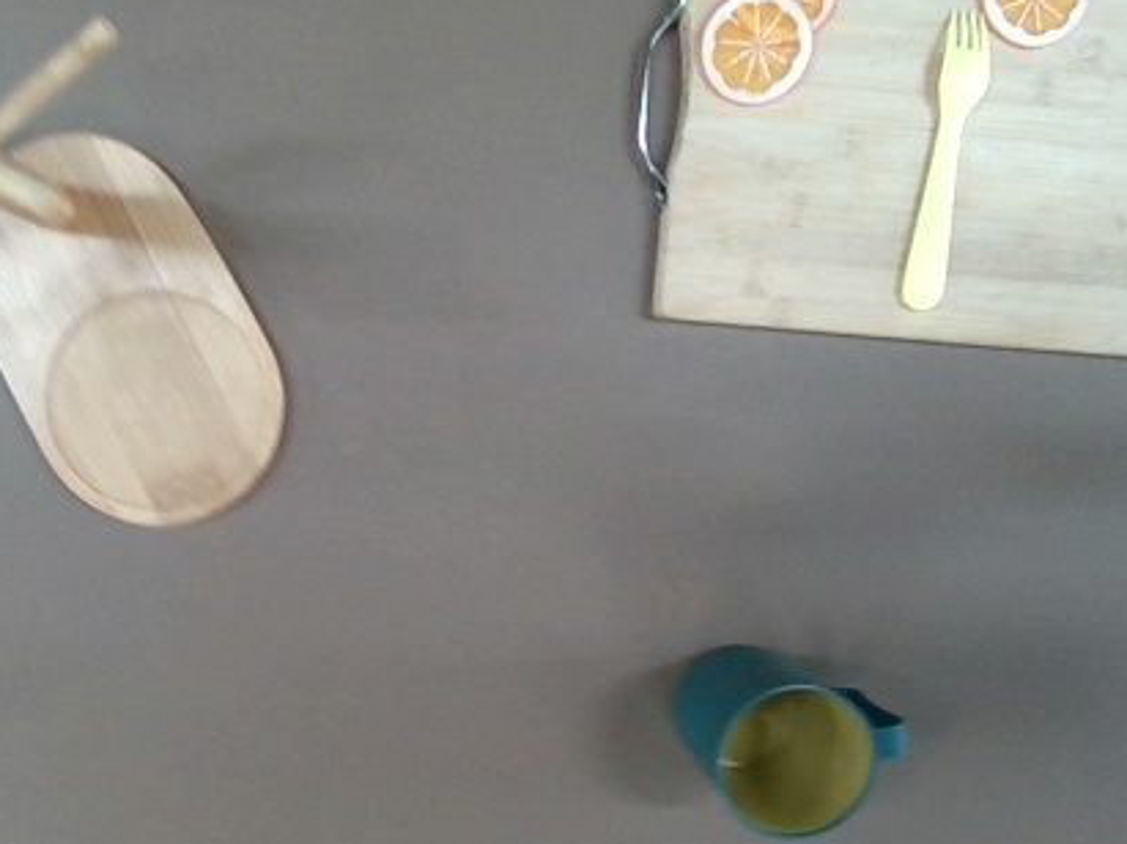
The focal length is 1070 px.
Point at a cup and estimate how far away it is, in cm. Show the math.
Pixel: (793, 746)
Edge pixels: (678, 695), (867, 790)
Span in the image = sqrt((867 - 678)^2 + (790 - 695)^2) = 212 px
Physical span ≈ 11.0 cm
Distance from the camera = focal length * physical span / span in the image = 1070 * 11.0 / 212 = 55.5 cm
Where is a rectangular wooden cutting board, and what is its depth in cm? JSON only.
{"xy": [1117, 141], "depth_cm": 57.8}
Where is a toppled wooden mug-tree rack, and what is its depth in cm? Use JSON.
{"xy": [130, 346], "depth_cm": 57.8}
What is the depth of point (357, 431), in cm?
59.9
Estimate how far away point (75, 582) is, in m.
0.603
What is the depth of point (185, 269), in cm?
57.4
